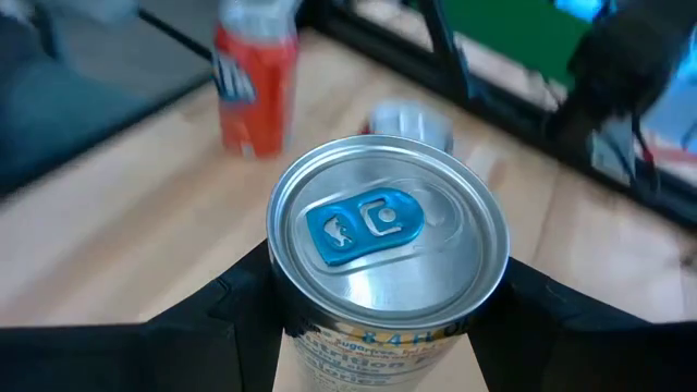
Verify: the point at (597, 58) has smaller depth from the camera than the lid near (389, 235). no
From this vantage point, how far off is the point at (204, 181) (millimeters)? 312 mm
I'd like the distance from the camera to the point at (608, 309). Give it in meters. 0.063 m
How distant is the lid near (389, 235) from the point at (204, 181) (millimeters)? 271 mm
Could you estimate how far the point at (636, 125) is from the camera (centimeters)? 39.3 cm
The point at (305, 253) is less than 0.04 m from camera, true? no
